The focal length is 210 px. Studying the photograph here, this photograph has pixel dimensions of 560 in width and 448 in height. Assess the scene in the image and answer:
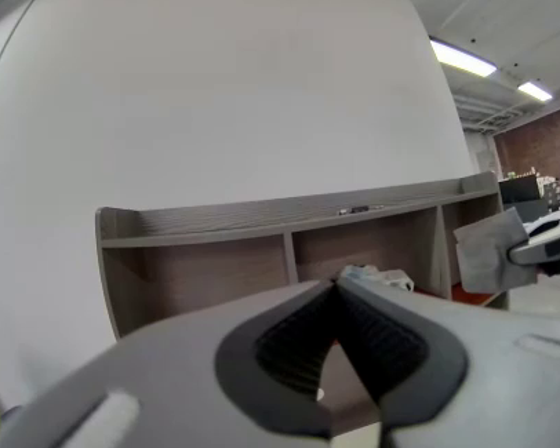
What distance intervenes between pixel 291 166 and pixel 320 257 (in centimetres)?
20.9

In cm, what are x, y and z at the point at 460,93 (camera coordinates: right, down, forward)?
(266.7, -192.1, 196.3)

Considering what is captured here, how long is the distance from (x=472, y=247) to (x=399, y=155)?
1.105 feet

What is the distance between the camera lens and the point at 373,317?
8.2 centimetres

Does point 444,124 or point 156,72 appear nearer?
point 156,72

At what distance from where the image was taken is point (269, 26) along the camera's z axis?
1.406ft

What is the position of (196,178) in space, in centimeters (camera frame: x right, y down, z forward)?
(-17.7, -9.0, 42.9)

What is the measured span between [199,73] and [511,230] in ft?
2.227

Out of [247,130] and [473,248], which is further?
[247,130]

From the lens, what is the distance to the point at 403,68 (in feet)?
1.506

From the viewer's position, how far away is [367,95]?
450 millimetres

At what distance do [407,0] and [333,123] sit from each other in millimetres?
827

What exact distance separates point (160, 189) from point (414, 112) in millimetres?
690

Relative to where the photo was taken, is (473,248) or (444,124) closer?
(473,248)

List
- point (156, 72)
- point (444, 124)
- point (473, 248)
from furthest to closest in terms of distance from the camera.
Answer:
point (444, 124), point (156, 72), point (473, 248)

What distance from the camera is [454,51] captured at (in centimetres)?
91.0

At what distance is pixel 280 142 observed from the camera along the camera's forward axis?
0.438 m

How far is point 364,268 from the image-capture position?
42.0cm

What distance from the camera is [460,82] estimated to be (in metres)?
1.716

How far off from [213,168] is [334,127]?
0.293 metres

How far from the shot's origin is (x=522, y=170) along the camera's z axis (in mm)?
2481

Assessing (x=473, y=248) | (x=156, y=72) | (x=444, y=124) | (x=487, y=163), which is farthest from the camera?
(x=487, y=163)

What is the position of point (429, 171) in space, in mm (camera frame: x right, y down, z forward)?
(412, -135, 466)
